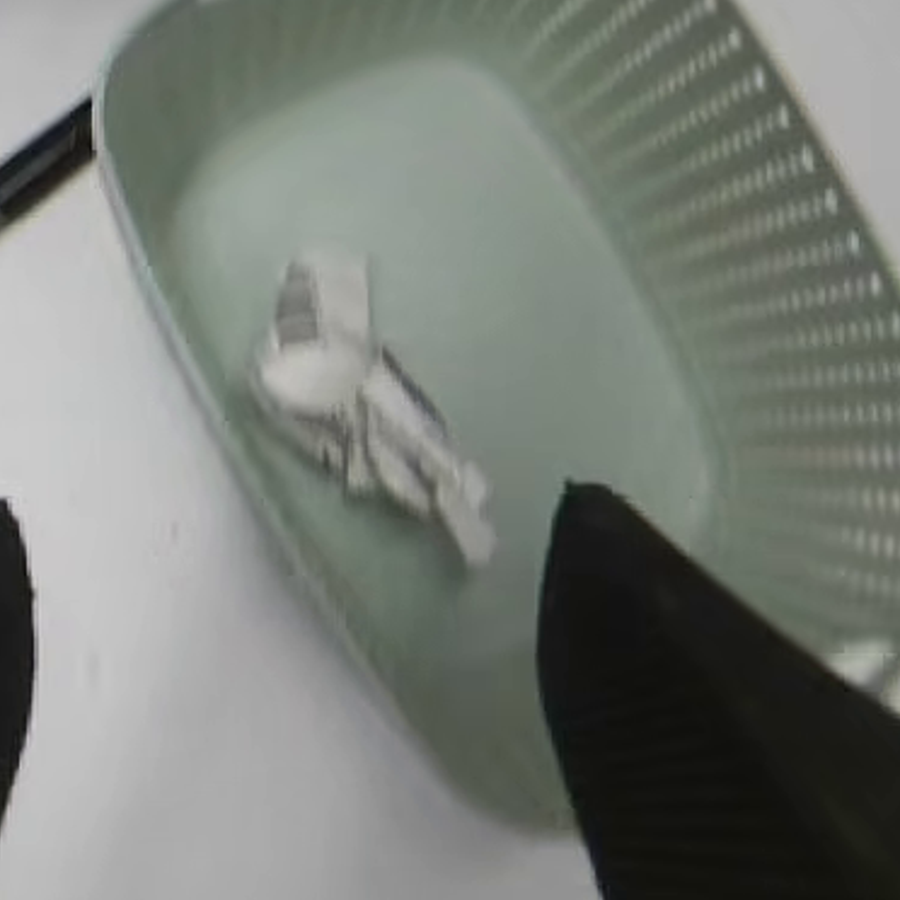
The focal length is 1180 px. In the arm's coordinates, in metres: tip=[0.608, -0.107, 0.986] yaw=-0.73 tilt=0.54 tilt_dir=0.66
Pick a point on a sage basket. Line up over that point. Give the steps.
Sage basket: at (787, 214)
Going straight down, the gripper lands at: (203, 512)
Error right in the image ≈ 0.141 m
Error up in the image ≈ 0.072 m
Image right, in the arm's axes = (cos(yaw), sin(yaw)) = (cos(-0.73), sin(-0.73)) = (0.745, -0.667)
Image up, in the arm's axes = (-sin(yaw), cos(yaw)) = (0.667, 0.745)
Move = error right × image right + error up × image up = 0.141 × (0.745, -0.667) + 0.072 × (0.667, 0.745) = (0.153, -0.040) m
New position = tip + move = (0.608, -0.107) + (0.153, -0.040) = (0.761, -0.147) m
Distance to move = √(0.153² + (-0.040)²) = 0.158 m
Lined up before the move (within 0.02 m)? 0.158 ≥ 0.02, so no
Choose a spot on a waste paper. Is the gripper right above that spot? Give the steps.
Waste paper: at (364, 407)
Going straight down, the gripper lands at: (203, 512)
Error right in the image ≈ 0.042 m
Error up in the image ≈ 0.028 m
Image right, in the arm's axes = (cos(yaw), sin(yaw)) = (cos(-0.73), sin(-0.73)) = (0.745, -0.667)
Image up, in the arm's axes = (-sin(yaw), cos(yaw)) = (0.667, 0.745)
Move = error right × image right + error up × image up = 0.042 × (0.745, -0.667) + 0.028 × (0.667, 0.745) = (0.050, -0.007) m
New position = tip + move = (0.608, -0.107) + (0.050, -0.007) = (0.658, -0.114) m
Distance to move = √(0.050² + (-0.007)²) = 0.050 m
Lined up (within 0.02 m)? 0.050 ≥ 0.02, so no
